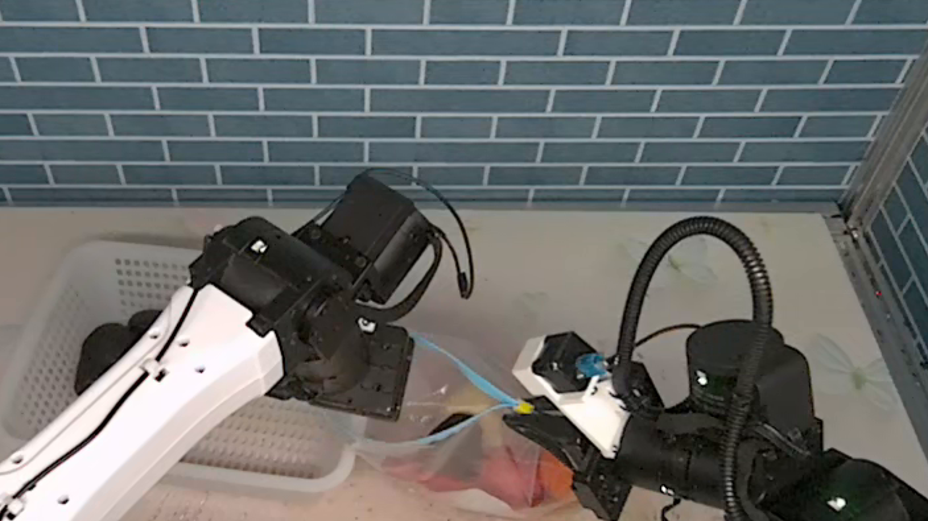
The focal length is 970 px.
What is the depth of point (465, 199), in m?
1.247
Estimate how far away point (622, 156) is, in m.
1.214
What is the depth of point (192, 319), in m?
0.520
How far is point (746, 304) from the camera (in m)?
0.514
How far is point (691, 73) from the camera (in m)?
1.118
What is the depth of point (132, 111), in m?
1.161
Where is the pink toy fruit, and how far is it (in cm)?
(516, 471), 79.1 cm
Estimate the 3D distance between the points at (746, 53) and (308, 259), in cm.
75.9
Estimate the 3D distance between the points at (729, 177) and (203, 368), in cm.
94.4
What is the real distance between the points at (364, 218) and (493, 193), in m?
0.675
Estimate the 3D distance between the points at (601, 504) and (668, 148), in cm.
65.7
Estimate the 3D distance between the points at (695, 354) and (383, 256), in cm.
20.1
